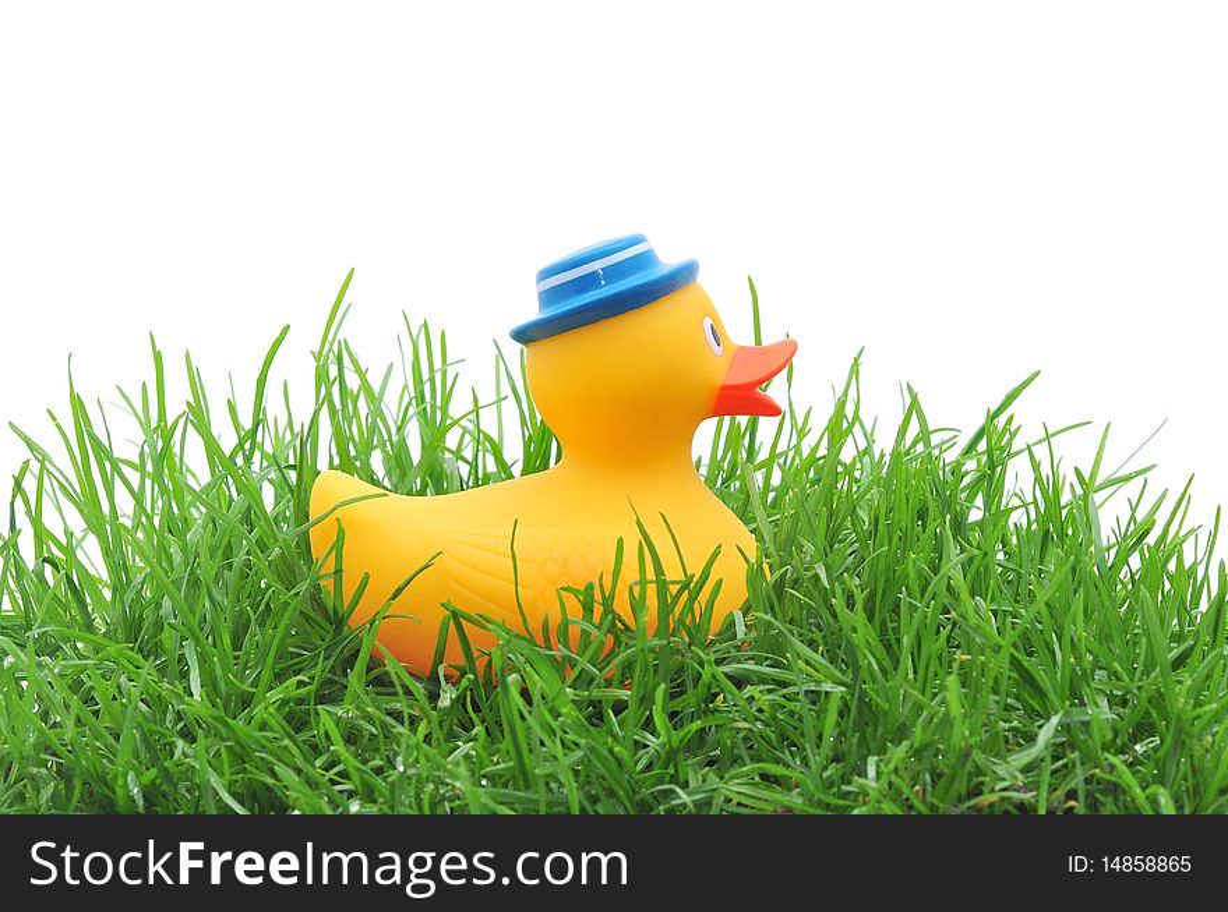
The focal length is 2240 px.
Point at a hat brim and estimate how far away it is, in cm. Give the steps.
Pixel: (609, 301)
Edge pixels: (512, 338), (698, 267)
Apparent size = √((698 - 512)² + (338 - 267)²) = 199 px
Physical size ≈ 5.0 cm
Distance = focal length · physical size / apparent size = 2240 · 5.0 / 199 = 56.3 cm
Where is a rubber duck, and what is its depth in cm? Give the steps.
Pixel: (599, 485)
Edge pixels: (377, 636), (724, 331)
Apparent size = √((724 - 377)² + (636 - 331)²) = 462 px
Physical size ≈ 11.7 cm
Distance = focal length · physical size / apparent size = 2240 · 11.7 / 462 = 56.7 cm
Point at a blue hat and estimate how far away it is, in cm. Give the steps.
Pixel: (600, 286)
Edge pixels: (512, 329), (692, 260)
Apparent size = √((692 - 512)² + (329 - 260)²) = 193 px
Physical size ≈ 4.9 cm
Distance = focal length · physical size / apparent size = 2240 · 4.9 / 193 = 56.9 cm
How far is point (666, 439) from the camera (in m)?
0.57
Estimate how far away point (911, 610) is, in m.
0.57
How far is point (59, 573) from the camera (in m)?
0.59
